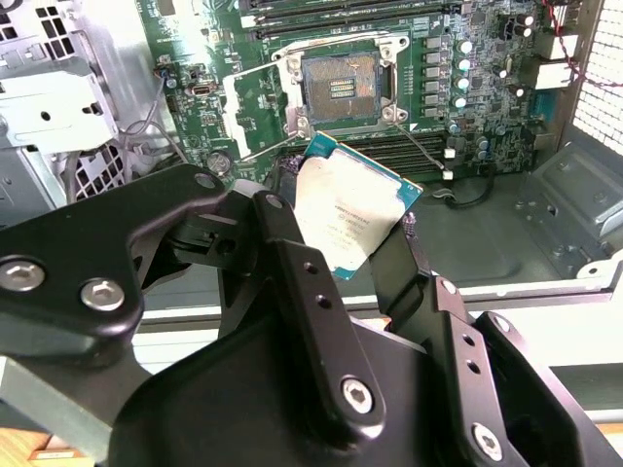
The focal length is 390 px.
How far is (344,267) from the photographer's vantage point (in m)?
0.155

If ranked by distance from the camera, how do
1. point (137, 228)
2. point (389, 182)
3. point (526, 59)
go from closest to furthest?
point (137, 228), point (389, 182), point (526, 59)

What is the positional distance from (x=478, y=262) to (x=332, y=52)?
0.606 feet

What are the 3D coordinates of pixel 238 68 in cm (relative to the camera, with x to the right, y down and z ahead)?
(-5.6, -12.6, 29.8)

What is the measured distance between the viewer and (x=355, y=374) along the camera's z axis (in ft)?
0.221

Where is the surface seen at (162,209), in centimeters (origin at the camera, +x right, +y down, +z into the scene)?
(-3.5, -0.5, 9.0)

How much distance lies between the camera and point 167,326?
0.807 ft

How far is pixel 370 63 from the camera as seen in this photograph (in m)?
0.291

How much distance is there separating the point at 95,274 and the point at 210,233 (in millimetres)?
40

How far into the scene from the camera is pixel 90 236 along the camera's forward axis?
75 mm

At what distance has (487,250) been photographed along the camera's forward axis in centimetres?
26.4

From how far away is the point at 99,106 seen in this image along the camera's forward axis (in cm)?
23.9

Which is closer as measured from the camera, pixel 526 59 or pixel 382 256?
pixel 382 256

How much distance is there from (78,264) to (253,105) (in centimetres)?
26.9

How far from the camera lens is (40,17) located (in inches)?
10.47

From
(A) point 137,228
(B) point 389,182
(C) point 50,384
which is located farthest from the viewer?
(B) point 389,182

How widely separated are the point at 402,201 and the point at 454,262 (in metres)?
0.133

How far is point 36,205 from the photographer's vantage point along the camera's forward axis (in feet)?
0.910

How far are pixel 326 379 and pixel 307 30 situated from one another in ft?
0.902

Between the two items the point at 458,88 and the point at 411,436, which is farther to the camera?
the point at 458,88

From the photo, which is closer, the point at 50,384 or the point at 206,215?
the point at 50,384

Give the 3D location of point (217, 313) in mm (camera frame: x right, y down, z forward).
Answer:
(-58, 51, 240)
